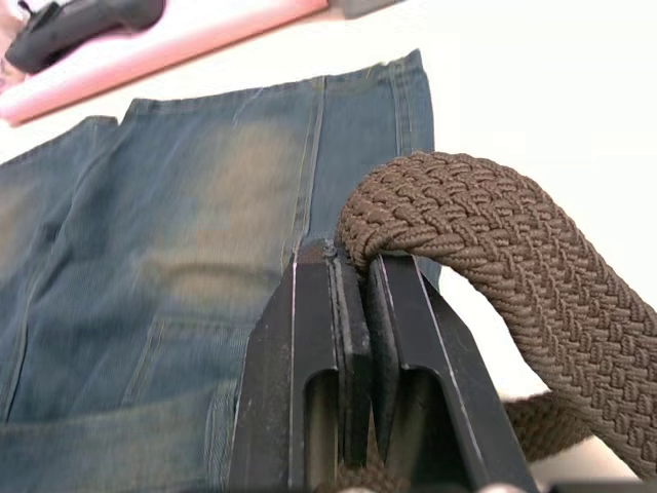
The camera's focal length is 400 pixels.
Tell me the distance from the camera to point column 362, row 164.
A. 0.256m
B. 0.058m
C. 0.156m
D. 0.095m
A
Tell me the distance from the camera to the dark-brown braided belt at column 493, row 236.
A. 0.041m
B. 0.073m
B
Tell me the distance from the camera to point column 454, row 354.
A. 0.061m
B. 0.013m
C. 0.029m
A
